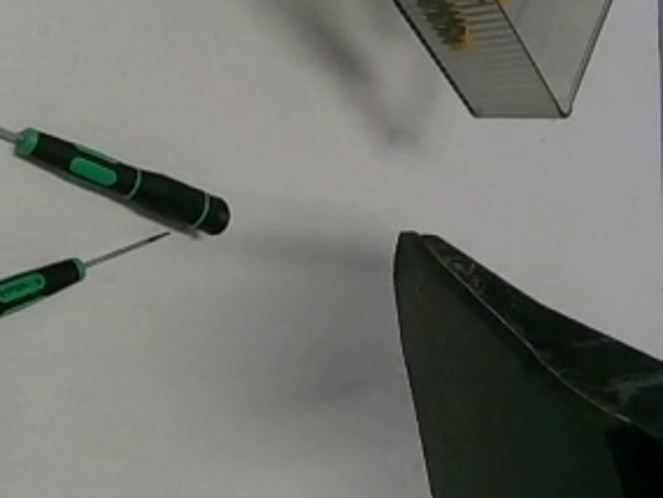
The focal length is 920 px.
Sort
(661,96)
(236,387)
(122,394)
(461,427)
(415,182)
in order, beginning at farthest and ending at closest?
1. (661,96)
2. (415,182)
3. (236,387)
4. (122,394)
5. (461,427)

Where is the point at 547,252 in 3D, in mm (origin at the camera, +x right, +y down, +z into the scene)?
(140, 1, 633)

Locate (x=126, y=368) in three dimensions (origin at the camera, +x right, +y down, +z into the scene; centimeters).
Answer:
(-8.3, 4.8, 37.0)

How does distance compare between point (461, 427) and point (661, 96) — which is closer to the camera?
point (461, 427)

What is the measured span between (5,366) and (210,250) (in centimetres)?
10.9

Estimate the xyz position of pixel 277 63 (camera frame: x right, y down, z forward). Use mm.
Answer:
(-26, -88, 433)

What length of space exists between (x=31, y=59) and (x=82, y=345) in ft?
0.370

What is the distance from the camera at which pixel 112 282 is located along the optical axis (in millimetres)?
363

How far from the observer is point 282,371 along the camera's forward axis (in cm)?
44.0

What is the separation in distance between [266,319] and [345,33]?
154 millimetres

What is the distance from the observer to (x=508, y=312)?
110mm

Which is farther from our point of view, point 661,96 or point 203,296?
point 661,96

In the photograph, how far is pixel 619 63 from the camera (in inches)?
28.17

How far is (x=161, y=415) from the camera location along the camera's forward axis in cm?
38.5

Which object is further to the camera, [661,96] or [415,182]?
[661,96]

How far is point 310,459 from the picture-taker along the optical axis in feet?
1.497

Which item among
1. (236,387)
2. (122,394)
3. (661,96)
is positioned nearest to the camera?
(122,394)

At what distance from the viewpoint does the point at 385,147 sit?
49.7 centimetres

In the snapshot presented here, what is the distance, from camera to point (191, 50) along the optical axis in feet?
1.283

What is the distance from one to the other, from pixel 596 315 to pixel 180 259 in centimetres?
38.9

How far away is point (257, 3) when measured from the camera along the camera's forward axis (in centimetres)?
42.0

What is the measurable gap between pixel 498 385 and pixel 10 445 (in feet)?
0.884

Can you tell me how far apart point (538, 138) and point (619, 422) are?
1.842 feet
